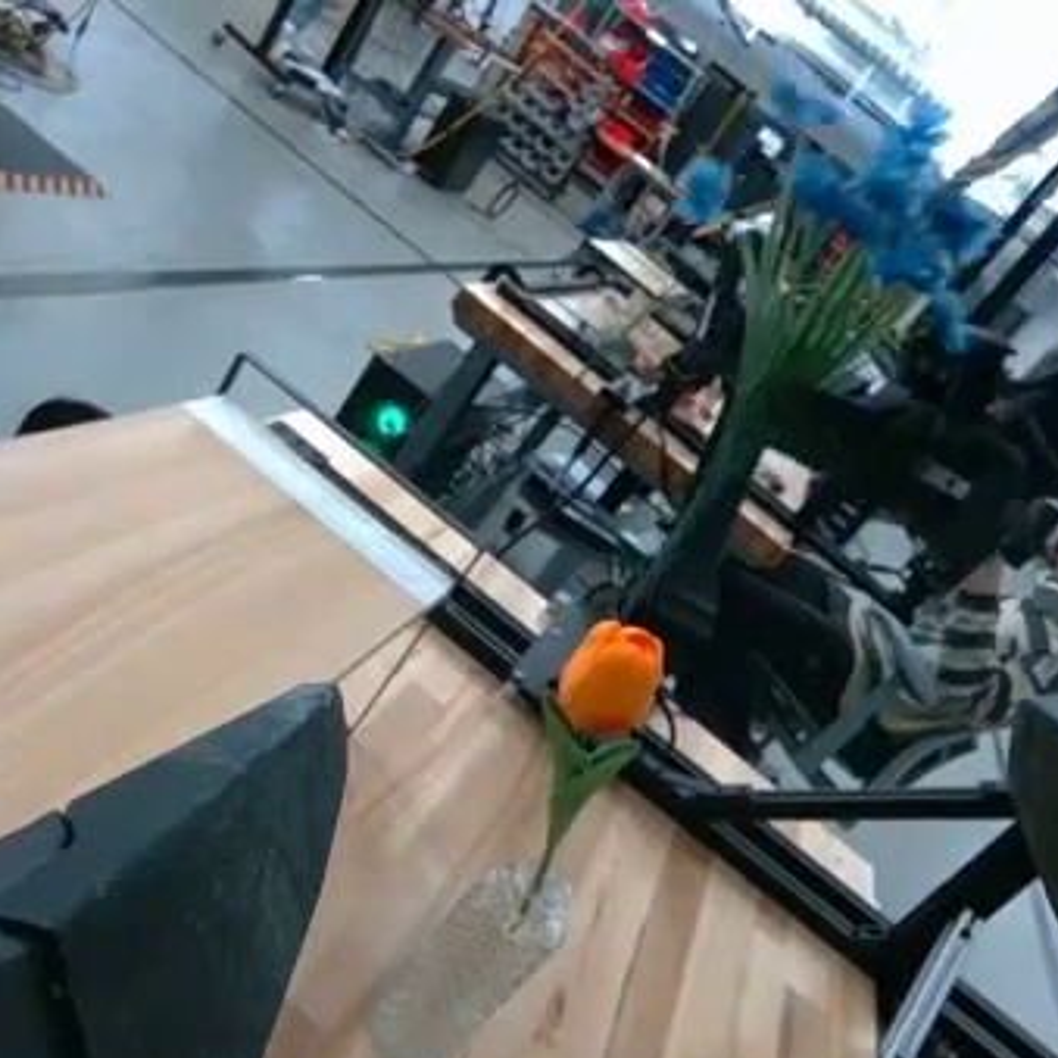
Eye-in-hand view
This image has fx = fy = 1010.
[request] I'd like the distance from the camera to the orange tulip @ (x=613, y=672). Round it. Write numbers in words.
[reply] Thirty-seven centimetres.
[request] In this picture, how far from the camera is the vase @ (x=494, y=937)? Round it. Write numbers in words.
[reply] Fifty-one centimetres.
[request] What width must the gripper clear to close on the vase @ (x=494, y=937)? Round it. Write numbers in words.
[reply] Five centimetres.
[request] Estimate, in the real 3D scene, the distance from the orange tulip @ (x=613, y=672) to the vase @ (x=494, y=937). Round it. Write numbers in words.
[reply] Twenty-one centimetres.
